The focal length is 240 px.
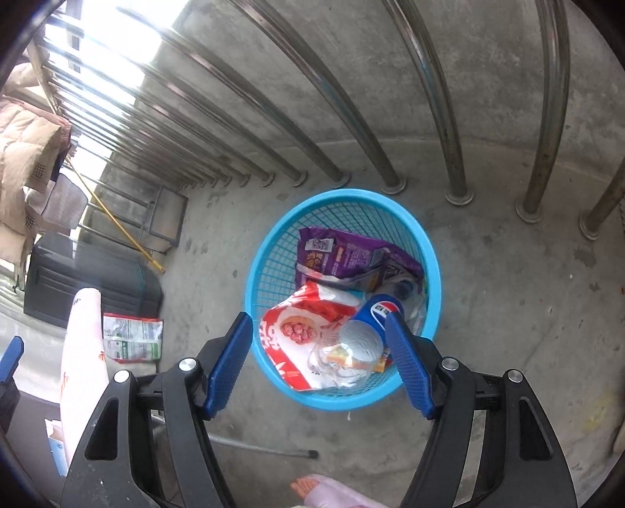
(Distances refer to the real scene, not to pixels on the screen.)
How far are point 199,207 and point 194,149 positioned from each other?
47.1 centimetres

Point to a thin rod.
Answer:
[266, 449]

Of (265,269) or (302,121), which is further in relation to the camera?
(302,121)

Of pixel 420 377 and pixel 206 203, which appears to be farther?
pixel 206 203

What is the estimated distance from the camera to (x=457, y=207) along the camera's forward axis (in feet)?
1.450

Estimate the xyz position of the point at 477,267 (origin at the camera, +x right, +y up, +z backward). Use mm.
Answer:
(305, -19, -392)

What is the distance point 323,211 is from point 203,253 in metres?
0.775

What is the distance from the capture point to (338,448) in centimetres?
41.5

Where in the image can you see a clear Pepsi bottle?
(363, 336)

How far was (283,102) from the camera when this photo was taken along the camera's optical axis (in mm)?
522

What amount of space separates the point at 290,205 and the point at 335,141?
23.9 centimetres

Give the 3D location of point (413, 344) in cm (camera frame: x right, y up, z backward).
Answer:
(3.8, -3.5, -8.7)

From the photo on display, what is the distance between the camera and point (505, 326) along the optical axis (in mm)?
330

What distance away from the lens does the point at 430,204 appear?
0.479m

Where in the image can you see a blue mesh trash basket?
[344,201]

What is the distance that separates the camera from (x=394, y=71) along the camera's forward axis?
1.072 feet

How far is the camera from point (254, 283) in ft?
1.159

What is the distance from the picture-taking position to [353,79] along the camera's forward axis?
0.386 m

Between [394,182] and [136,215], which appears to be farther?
[136,215]

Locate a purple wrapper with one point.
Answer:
(344, 256)

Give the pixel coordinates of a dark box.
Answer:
[90,279]

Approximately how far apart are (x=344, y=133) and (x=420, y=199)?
0.904 ft

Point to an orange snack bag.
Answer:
(380, 365)
